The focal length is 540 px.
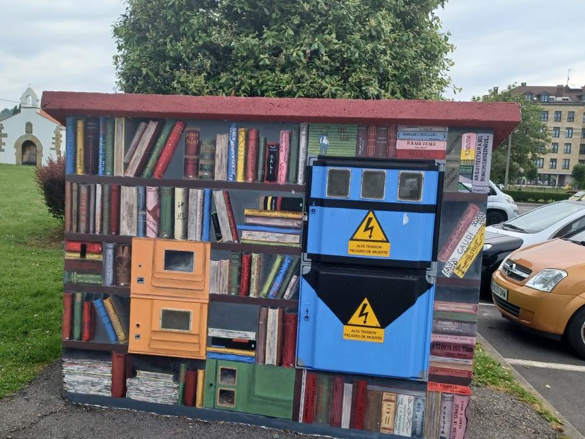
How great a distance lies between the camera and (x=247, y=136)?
346cm

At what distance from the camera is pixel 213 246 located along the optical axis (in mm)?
3540

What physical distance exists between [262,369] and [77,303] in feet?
4.48

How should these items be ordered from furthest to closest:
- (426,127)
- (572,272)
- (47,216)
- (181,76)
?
1. (47,216)
2. (572,272)
3. (181,76)
4. (426,127)

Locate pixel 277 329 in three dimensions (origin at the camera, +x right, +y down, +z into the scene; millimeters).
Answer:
(-99, 727, 3555)

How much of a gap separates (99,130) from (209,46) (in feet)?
5.01

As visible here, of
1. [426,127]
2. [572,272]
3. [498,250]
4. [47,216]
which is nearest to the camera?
[426,127]

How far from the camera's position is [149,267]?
358cm

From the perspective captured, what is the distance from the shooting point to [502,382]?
463cm

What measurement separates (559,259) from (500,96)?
38031 millimetres

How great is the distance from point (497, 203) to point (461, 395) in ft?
50.1

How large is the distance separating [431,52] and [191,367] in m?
3.51

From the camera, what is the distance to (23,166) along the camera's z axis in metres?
43.6

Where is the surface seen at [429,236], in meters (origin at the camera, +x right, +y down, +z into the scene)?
(0.84, 0.10, 3.36)

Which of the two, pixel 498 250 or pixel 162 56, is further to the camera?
pixel 498 250

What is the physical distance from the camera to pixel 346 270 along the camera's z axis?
11.3 feet

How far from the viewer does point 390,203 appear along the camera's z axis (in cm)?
333

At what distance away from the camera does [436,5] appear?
5.04m

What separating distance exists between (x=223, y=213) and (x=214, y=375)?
1108mm

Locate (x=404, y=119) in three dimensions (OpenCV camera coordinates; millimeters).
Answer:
(651, -584, 3185)

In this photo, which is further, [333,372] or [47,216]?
[47,216]

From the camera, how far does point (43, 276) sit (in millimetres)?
7166

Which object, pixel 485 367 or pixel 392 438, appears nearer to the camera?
pixel 392 438
